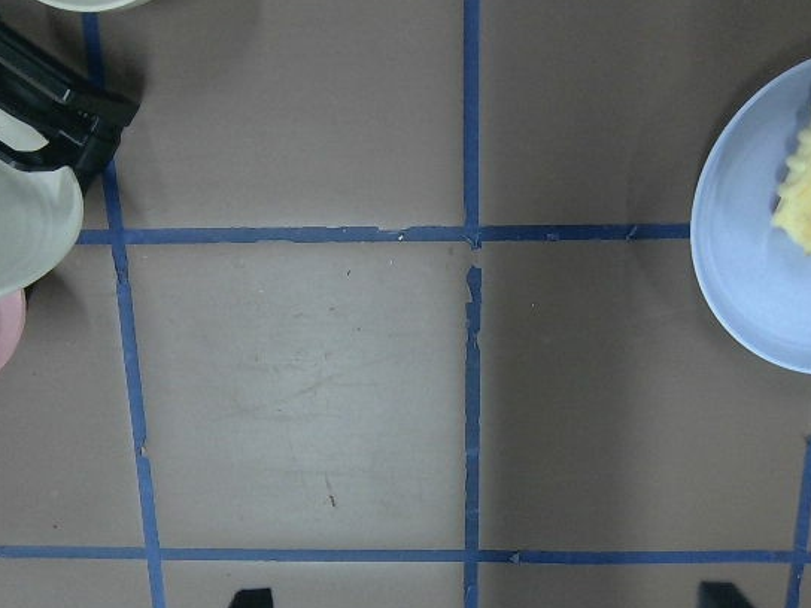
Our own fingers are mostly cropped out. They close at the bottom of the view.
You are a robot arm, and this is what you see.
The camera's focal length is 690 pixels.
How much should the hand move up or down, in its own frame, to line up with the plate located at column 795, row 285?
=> Up by 2.8 inches.
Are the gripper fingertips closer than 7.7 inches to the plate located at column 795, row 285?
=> No.
